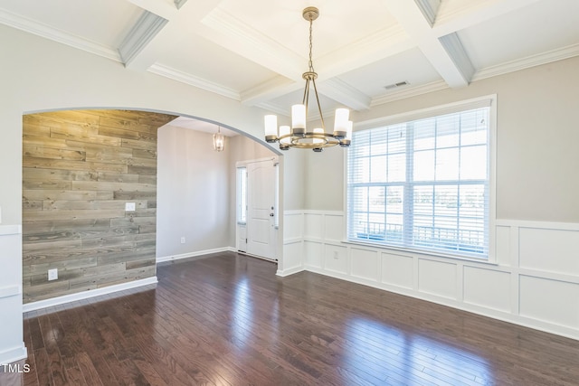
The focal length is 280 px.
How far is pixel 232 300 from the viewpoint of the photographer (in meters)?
3.62

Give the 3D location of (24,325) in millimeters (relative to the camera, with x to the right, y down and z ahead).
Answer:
(-2745, 1380, 2857)

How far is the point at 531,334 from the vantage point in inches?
110

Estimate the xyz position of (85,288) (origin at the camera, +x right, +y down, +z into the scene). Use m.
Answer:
(-2.72, 1.28, 3.68)

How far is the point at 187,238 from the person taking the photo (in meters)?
5.95

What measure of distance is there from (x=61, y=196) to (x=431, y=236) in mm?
4822

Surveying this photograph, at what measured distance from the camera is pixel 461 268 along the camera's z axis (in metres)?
3.38

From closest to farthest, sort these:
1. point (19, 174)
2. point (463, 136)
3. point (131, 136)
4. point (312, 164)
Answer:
point (19, 174) → point (463, 136) → point (131, 136) → point (312, 164)

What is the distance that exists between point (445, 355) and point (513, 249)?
4.93ft

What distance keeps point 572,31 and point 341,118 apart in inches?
87.0

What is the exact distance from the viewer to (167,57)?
2846mm

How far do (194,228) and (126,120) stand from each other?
2.74m

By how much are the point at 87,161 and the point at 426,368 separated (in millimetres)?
4524

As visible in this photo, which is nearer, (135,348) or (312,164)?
(135,348)

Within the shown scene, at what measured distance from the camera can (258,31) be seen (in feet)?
8.01

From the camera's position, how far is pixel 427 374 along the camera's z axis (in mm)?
2164

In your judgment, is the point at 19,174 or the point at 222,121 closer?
the point at 19,174

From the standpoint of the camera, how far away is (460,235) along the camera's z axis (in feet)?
11.3

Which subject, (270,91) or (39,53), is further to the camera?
(270,91)

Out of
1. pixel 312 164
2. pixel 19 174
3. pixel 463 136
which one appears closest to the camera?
pixel 19 174

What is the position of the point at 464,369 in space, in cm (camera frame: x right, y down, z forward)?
(142, 143, 223)

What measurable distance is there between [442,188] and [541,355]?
1889 mm

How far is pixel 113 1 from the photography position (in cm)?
207
